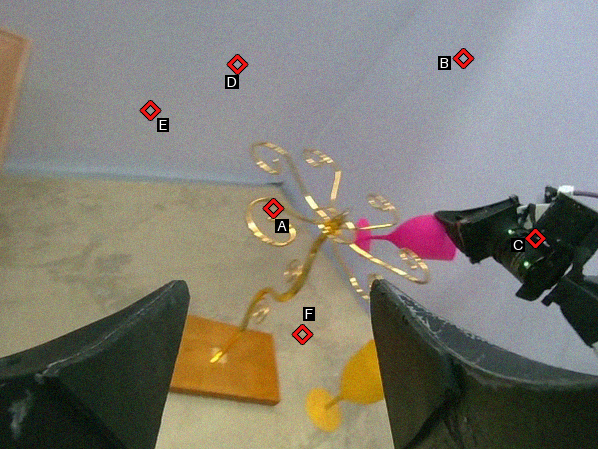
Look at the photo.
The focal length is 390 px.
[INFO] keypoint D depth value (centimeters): 74.1
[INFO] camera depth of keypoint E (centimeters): 71.5
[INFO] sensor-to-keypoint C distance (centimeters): 49.5
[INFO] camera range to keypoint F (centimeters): 76.6
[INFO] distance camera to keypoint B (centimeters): 82.1
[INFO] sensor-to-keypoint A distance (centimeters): 101.4
